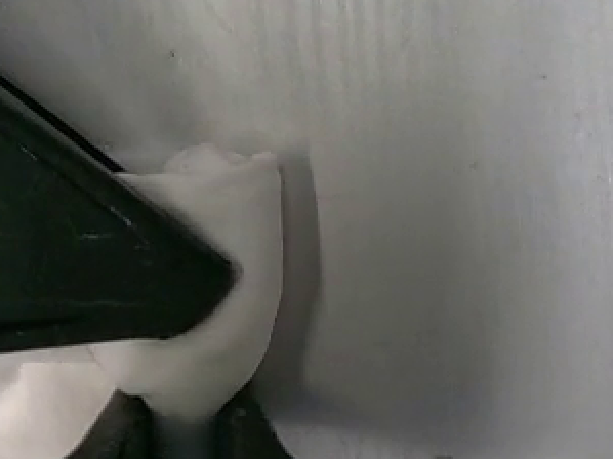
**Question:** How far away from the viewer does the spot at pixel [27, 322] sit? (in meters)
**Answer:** Its depth is about 0.11 meters.

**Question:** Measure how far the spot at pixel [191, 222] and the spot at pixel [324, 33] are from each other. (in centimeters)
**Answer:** They're about 4 centimeters apart.

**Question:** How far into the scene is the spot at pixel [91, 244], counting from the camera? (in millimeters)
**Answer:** Depth: 109 millimeters.

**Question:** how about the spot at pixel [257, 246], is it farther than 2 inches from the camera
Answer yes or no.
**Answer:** yes

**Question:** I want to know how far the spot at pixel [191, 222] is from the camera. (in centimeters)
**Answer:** Roughly 12 centimeters from the viewpoint.

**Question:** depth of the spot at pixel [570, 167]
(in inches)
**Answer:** Close to 5 inches.

